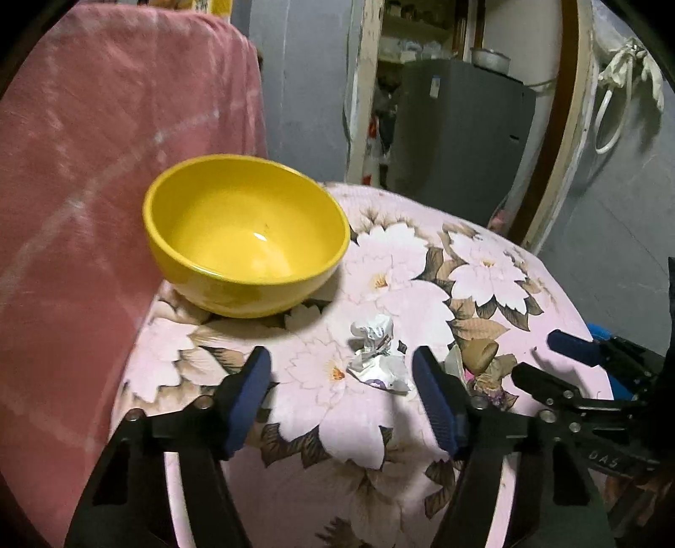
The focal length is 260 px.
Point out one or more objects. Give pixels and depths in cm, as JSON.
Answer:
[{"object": "empty bowl", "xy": [247, 235], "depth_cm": 21.4}, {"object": "crumpled silvery wrapper", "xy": [377, 354], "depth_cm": 15.9}]

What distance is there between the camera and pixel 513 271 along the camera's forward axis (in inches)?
9.22

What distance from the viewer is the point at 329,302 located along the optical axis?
19.4 centimetres

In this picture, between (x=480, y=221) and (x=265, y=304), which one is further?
(x=480, y=221)

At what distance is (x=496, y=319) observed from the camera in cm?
20.3

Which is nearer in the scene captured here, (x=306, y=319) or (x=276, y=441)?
(x=276, y=441)

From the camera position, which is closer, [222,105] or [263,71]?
[222,105]

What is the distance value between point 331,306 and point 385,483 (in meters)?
0.13

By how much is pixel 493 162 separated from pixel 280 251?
44.27 inches

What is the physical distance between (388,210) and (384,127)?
51.53 inches

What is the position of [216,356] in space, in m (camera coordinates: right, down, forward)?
(-0.073, 0.043, 0.138)

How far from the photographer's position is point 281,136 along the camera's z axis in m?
0.51

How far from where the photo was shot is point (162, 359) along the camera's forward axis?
0.12 meters

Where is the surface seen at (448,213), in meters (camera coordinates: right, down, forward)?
(0.508, -0.329, 1.093)

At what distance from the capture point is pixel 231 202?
202 millimetres

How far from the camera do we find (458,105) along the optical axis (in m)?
0.73

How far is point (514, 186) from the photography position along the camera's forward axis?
3.123ft

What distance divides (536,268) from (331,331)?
0.29 metres
